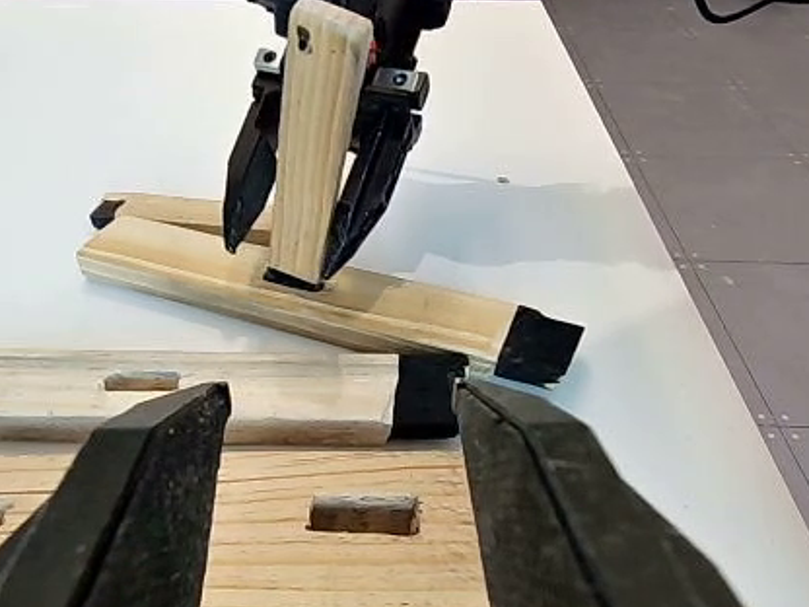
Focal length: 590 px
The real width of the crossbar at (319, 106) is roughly 2.7 cm.
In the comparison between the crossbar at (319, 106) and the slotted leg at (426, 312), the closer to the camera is the crossbar.
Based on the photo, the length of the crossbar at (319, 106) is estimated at 9.9 cm.
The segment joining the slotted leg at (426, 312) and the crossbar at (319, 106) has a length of 9.9 cm.
